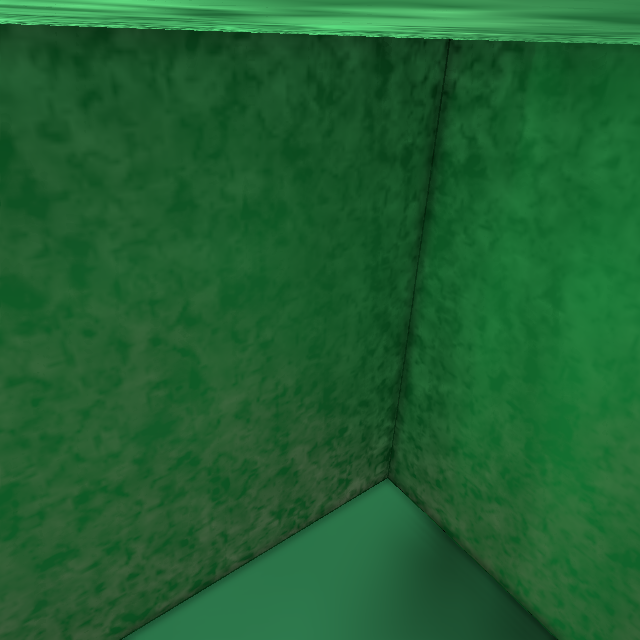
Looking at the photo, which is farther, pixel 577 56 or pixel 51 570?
pixel 51 570

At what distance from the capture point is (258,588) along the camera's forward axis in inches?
39.58

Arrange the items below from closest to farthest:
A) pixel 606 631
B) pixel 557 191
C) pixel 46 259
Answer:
pixel 46 259 → pixel 557 191 → pixel 606 631

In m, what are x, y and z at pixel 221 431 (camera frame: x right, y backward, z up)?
(-0.172, -0.837, -0.194)

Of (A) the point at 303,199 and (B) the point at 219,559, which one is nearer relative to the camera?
(A) the point at 303,199

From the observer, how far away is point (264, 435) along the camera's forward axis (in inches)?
35.75

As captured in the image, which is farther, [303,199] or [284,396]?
[284,396]

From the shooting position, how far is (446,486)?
1082mm

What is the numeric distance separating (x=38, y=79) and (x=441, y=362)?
0.801 meters

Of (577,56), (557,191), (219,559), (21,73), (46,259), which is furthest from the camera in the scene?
(219,559)

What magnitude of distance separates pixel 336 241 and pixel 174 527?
589 millimetres

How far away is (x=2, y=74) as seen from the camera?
46.0 centimetres

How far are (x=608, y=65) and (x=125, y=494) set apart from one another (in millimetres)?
913

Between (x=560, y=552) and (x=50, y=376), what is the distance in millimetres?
892

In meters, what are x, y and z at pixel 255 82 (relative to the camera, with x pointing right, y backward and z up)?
(-0.082, -0.608, 0.301)

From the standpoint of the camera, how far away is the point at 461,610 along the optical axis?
0.978 metres

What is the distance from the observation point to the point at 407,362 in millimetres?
1072

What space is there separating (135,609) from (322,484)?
1.433 ft

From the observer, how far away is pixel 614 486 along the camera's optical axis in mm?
747

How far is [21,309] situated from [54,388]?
12.0 centimetres

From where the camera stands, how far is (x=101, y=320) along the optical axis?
0.623 meters

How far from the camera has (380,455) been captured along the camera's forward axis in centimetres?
119.9

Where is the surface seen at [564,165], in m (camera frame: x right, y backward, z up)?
(0.342, -0.673, 0.216)
